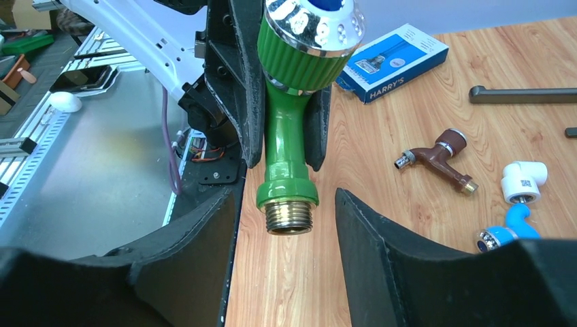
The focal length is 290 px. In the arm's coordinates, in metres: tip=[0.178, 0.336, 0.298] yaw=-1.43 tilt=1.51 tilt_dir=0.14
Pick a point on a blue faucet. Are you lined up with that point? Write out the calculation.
Blue faucet: at (497, 235)
Spot straight below the gripper: (273, 197)
Gap right in the image: about 0.228 m
Gap up in the image: about 0.059 m (measured in the arm's xy plane; from this camera angle, the point appears below the landing spot)
Image right, in the arm's axes = (cos(yaw), sin(yaw)) = (cos(-1.43), sin(-1.43)) = (0.140, -0.990)
Image up, in the arm's axes = (-sin(yaw), cos(yaw)) = (0.990, 0.140)
Move = gap right * image right + gap up * image up = 0.228 * (0.140, -0.990) + 0.059 * (0.990, 0.140) = (0.090, -0.217) m
Target = tip + move = (0.178, 0.336) + (0.090, -0.217) = (0.268, 0.119) m
Length of the move = sqrt(0.090^2 + (-0.217)^2) = 0.235 m
Lined up (within 0.02 m)? 0.235 >= 0.02, so no
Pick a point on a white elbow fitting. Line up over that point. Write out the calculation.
White elbow fitting: at (523, 173)
Spot straight below the gripper: (273, 197)
Gap right in the image: about 0.291 m
Gap up in the image: about 0.138 m
Image right, in the arm's axes = (cos(yaw), sin(yaw)) = (cos(-1.43), sin(-1.43)) = (0.140, -0.990)
Image up, in the arm's axes = (-sin(yaw), cos(yaw)) = (0.990, 0.140)
Move = gap right * image right + gap up * image up = 0.291 * (0.140, -0.990) + 0.138 * (0.990, 0.140) = (0.177, -0.269) m
Target = tip + move = (0.178, 0.336) + (0.177, -0.269) = (0.355, 0.067) m
Length of the move = sqrt(0.177^2 + (-0.269)^2) = 0.322 m
Lined up already (within 0.02 m)? 0.322 >= 0.02, so no
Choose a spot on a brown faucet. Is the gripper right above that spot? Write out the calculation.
Brown faucet: at (431, 157)
Spot straight below the gripper: (273, 197)
Gap right in the image: about 0.191 m
Gap up in the image: about 0.189 m
Image right, in the arm's axes = (cos(yaw), sin(yaw)) = (cos(-1.43), sin(-1.43)) = (0.140, -0.990)
Image up, in the arm's axes = (-sin(yaw), cos(yaw)) = (0.990, 0.140)
Move = gap right * image right + gap up * image up = 0.191 * (0.140, -0.990) + 0.189 * (0.990, 0.140) = (0.214, -0.163) m
Target = tip + move = (0.178, 0.336) + (0.214, -0.163) = (0.392, 0.173) m
Length of the move = sqrt(0.214^2 + (-0.163)^2) = 0.269 m
Lined up (within 0.02 m)? 0.269 >= 0.02, so no
